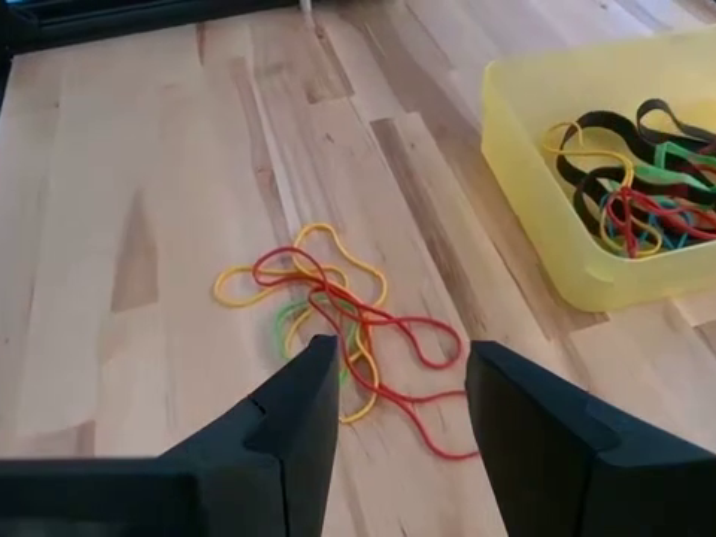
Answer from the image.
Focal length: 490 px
Q1. For the fingers to point straight at the yellow bin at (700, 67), how much horizontal and vertical travel is needed in mm? Use signs: + is right and down.
A1. (262, -72)

Q2. Estimate depth: the yellow bin. I need it in mm.
A2. 388

